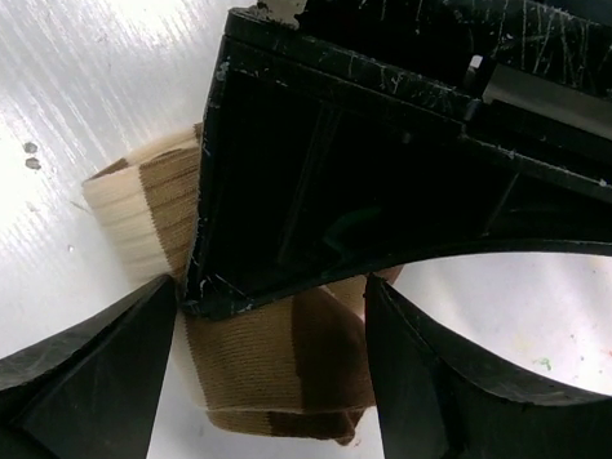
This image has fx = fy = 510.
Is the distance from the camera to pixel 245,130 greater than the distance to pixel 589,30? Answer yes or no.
Yes.
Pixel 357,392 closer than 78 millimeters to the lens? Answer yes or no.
No.
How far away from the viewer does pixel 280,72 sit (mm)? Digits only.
95
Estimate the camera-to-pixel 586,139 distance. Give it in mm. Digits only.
96
